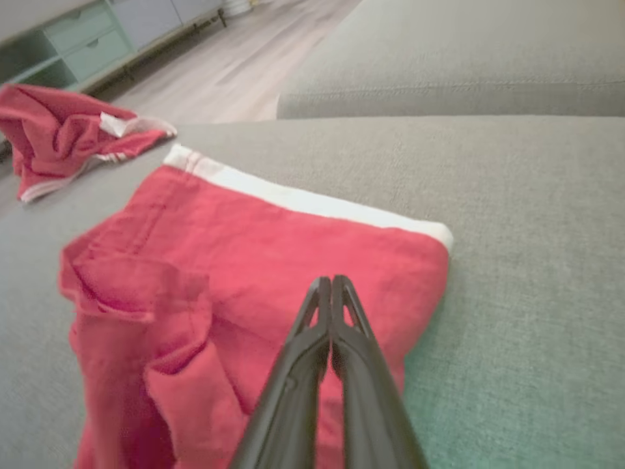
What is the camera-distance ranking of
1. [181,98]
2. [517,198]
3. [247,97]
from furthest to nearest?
1. [181,98]
2. [247,97]
3. [517,198]

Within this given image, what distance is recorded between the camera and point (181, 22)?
2441 mm

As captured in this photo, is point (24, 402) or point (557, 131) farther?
point (557, 131)

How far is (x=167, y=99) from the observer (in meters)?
1.822

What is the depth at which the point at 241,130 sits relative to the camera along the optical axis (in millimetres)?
402

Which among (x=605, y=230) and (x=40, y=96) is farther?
(x=40, y=96)

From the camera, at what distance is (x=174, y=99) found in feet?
5.920

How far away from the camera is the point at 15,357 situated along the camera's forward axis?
0.225 m

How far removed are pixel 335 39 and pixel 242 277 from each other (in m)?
0.601

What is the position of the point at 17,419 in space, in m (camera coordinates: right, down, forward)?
(-0.185, 0.115, 0.191)

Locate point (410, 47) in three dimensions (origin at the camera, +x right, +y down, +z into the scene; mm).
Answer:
(146, -279, 491)

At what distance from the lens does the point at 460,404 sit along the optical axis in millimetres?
125

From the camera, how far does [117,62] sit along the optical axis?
2.071 m

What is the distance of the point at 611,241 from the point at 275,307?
0.175 metres

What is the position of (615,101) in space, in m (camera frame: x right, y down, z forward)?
(0.356, -0.158, 0.361)

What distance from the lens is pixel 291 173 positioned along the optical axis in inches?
11.09

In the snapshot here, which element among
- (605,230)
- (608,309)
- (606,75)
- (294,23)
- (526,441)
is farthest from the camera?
(294,23)

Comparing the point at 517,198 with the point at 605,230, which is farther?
the point at 517,198

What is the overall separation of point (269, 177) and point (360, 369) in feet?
0.777

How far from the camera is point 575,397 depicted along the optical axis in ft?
0.377

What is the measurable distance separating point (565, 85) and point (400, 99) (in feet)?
0.654

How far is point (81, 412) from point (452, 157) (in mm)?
295

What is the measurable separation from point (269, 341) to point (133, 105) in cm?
219.6
